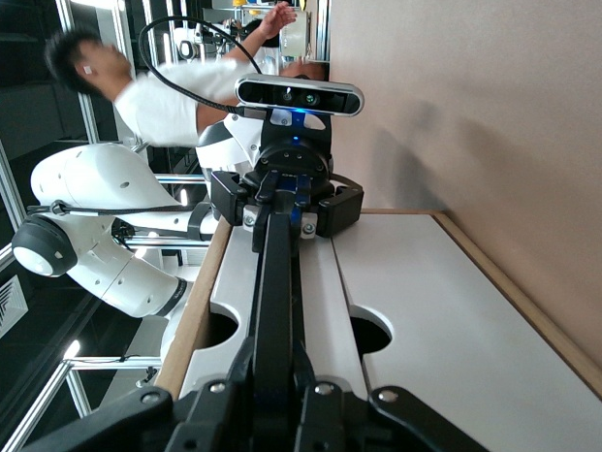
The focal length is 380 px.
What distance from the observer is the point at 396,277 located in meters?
0.239

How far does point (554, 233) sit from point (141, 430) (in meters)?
0.222

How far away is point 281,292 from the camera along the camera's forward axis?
16.8cm

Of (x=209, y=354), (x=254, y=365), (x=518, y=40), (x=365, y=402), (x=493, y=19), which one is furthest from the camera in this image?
(x=493, y=19)

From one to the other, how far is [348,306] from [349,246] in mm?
68

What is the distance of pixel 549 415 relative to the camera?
0.495 ft

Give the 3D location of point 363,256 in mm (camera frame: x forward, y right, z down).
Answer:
(262, 43, 21)

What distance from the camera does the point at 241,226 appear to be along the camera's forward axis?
0.295 meters

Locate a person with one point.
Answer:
(145, 87)

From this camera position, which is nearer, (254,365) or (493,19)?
(254,365)

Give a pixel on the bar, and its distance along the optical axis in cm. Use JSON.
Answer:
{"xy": [272, 292], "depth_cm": 16.7}

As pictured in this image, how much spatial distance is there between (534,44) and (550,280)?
14.3cm

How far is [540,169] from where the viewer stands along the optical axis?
0.221 meters

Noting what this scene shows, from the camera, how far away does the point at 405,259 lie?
263 mm

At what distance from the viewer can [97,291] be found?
619mm

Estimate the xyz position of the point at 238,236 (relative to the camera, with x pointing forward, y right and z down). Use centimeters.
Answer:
(28.2, -4.6, 0.8)

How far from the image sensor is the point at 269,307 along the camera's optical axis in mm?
158

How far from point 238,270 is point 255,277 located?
14 millimetres

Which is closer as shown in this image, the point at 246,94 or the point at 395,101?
the point at 246,94
